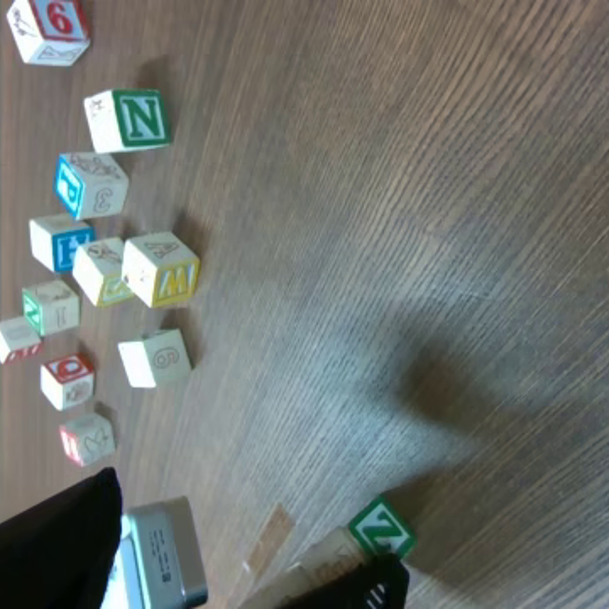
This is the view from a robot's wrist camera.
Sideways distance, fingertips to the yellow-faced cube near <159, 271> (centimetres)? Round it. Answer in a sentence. The arm's lateral step to align the jaws with the yellow-faced cube near <159, 271> is 13 centimetres to the left.
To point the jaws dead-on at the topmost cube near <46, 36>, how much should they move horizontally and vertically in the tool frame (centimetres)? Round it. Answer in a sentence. In the gripper frame, pointing the fingers straight at the topmost cube near <46, 36> calls for a shift of 20 centimetres to the left and 8 centimetres up.
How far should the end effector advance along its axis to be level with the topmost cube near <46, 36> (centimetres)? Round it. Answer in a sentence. The approach depth from the fingertips to the topmost cube near <46, 36> is about 28 centimetres.
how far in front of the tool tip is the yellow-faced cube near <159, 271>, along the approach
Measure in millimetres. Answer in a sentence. Looking down the gripper's axis, the fingertips are behind the yellow-faced cube near <159, 271> by 212 millimetres.
